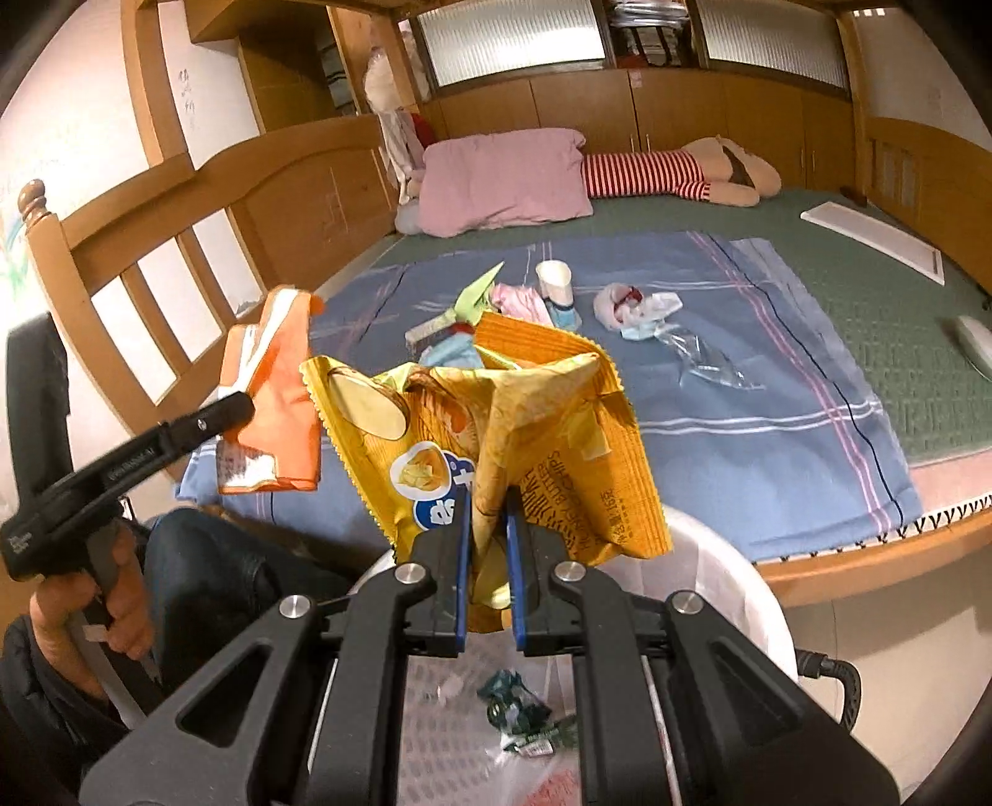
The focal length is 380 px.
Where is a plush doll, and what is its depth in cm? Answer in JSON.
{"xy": [711, 169], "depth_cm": 87.3}
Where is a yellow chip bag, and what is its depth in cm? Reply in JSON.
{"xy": [545, 421], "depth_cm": 11.2}
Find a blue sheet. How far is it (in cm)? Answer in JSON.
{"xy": [797, 465], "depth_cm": 27.0}
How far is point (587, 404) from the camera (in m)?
0.127
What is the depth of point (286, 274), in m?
0.767
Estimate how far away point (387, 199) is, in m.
1.130
